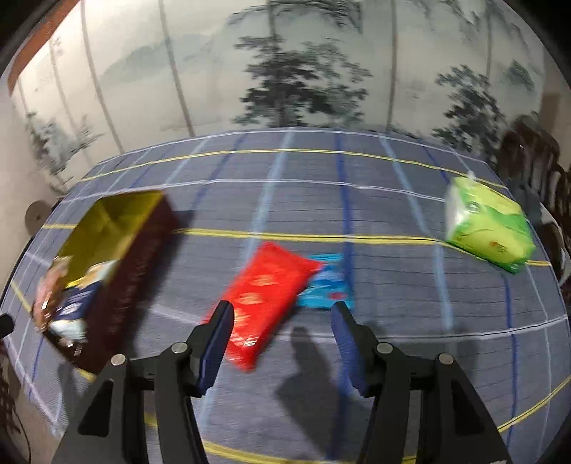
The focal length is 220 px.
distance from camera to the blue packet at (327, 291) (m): 0.173
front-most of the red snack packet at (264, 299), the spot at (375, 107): red snack packet at (264, 299)
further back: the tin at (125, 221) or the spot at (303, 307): tin at (125, 221)
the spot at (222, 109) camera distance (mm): 842
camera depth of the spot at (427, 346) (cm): 14.5
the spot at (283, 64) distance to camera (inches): 25.2
